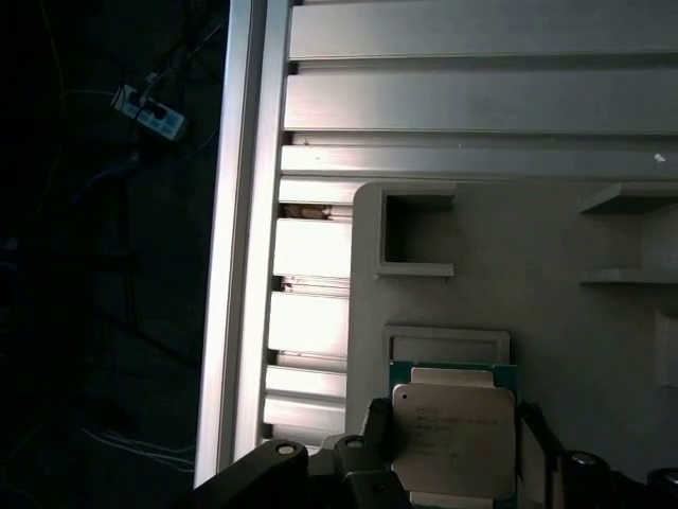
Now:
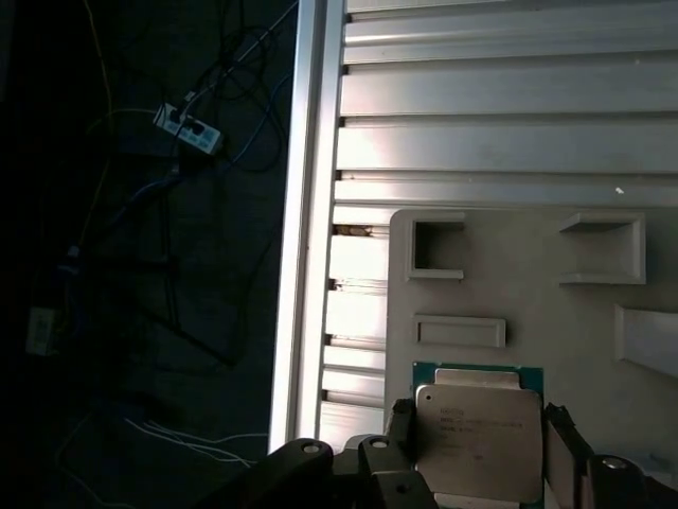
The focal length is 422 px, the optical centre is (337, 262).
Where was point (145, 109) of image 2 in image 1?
[102, 91]
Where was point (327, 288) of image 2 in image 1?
[271, 289]
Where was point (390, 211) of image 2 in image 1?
[355, 186]
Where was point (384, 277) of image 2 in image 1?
[346, 273]
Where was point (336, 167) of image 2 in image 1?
[284, 127]
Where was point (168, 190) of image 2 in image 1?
[128, 179]
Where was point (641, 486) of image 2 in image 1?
on the gripper
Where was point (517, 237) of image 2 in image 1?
[525, 219]
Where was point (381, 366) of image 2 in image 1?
[341, 392]
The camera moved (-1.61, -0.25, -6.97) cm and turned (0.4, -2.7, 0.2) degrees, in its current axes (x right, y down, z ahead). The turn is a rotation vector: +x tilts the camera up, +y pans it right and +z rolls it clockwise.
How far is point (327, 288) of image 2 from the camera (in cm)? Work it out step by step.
Match in image 1: (271, 289)
Lens distortion: small
With the camera's turn undone = (271, 289) rotated by (-0.4, 2.7, -0.2) degrees = (291, 292)
Shift in x = 291 - 327 = -36 px
Pixels from centre = 291 - 337 = -46 px
Depth = (focal length * move right - pixels from centre * move ahead) / shift = (422 * (-1.61) - (-46) * (-6.97)) / (-36) = (-679.42 - 320.62) / (-36) = -1000.04 / (-36) = 27.8 cm
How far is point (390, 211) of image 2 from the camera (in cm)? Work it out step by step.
Match in image 1: (355, 186)
Lens distortion: small
With the camera's turn undone = (355, 186) rotated by (-0.4, 2.7, -0.2) degrees = (375, 189)
Shift in y = 189 - 211 = -22 px
Pixels from centre = 189 - 262 = -73 px
Depth = (focal length * move down - pixels from centre * move ahead) / shift = (422 * (-0.25) - (-73) * (-6.97)) / (-22) = (-105.5 - 508.81) / (-22) = -614.31 / (-22) = 27.9 cm
